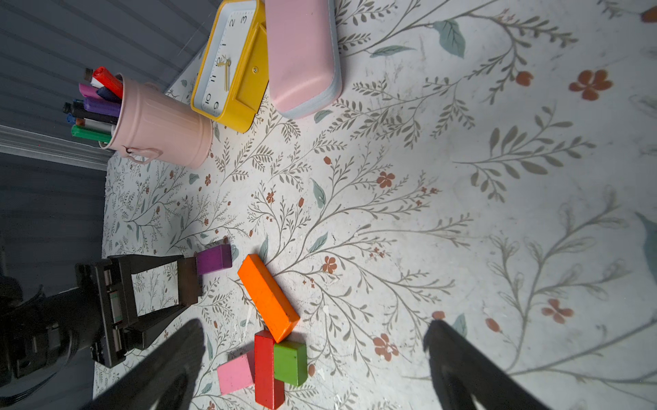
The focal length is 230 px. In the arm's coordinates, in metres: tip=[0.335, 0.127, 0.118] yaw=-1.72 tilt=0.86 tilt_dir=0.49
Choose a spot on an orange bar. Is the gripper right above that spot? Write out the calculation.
Orange bar: pixel (274, 308)
Where the gripper would land: (397, 292)
Error right in the picture ≈ -0.120 m
Error up in the picture ≈ -0.024 m
Picture right, in the arm's axes = (cos(yaw), sin(yaw)) = (cos(-1.72), sin(-1.72)) = (-0.149, -0.989)
Picture up, in the arm's axes = (-sin(yaw), cos(yaw)) = (0.989, -0.149)
Move = error right × picture right + error up × picture up = -0.120 × (-0.149, -0.989) + (-0.024) × (0.989, -0.149) = (-0.006, 0.122) m
Target = tip + move = (0.335, 0.127) + (-0.006, 0.122) = (0.329, 0.249) m
Distance to move = √((-0.006)² + 0.122²) = 0.122 m
Lined up (within 0.02 m)? 0.122 ≥ 0.02, so no
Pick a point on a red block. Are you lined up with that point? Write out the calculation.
Red block: pixel (270, 389)
Where the gripper would land: (397, 292)
Error right in the picture ≈ -0.125 m
Error up in the picture ≈ -0.096 m
Picture right, in the arm's axes = (cos(yaw), sin(yaw)) = (cos(-1.72), sin(-1.72)) = (-0.149, -0.989)
Picture up, in the arm's axes = (-sin(yaw), cos(yaw)) = (0.989, -0.149)
Move = error right × picture right + error up × picture up = -0.125 × (-0.149, -0.989) + (-0.096) × (0.989, -0.149) = (-0.076, 0.138) m
Target = tip + move = (0.335, 0.127) + (-0.076, 0.138) = (0.259, 0.265) m
Distance to move = √((-0.076)² + 0.138²) = 0.158 m
Lined up (within 0.02 m)? 0.158 ≥ 0.02, so no
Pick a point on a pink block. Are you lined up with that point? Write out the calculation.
Pink block: pixel (236, 373)
Where the gripper would land: (397, 292)
Error right in the picture ≈ -0.178 m
Error up in the picture ≈ -0.096 m
Picture right, in the arm's axes = (cos(yaw), sin(yaw)) = (cos(-1.72), sin(-1.72)) = (-0.149, -0.989)
Picture up, in the arm's axes = (-sin(yaw), cos(yaw)) = (0.989, -0.149)
Move = error right × picture right + error up × picture up = -0.178 × (-0.149, -0.989) + (-0.096) × (0.989, -0.149) = (-0.068, 0.190) m
Target = tip + move = (0.335, 0.127) + (-0.068, 0.190) = (0.267, 0.317) m
Distance to move = √((-0.068)² + 0.190²) = 0.202 m
Lined up (within 0.02 m)? 0.202 ≥ 0.02, so no
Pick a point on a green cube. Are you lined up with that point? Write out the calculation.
Green cube: pixel (291, 356)
Where the gripper would land: (397, 292)
Error right in the picture ≈ -0.098 m
Error up in the picture ≈ -0.061 m
Picture right, in the arm's axes = (cos(yaw), sin(yaw)) = (cos(-1.72), sin(-1.72)) = (-0.149, -0.989)
Picture up, in the arm's axes = (-sin(yaw), cos(yaw)) = (0.989, -0.149)
Move = error right × picture right + error up × picture up = -0.098 × (-0.149, -0.989) + (-0.061) × (0.989, -0.149) = (-0.046, 0.106) m
Target = tip + move = (0.335, 0.127) + (-0.046, 0.106) = (0.289, 0.233) m
Distance to move = √((-0.046)² + 0.106²) = 0.116 m
Lined up (within 0.02 m)? 0.116 ≥ 0.02, so no
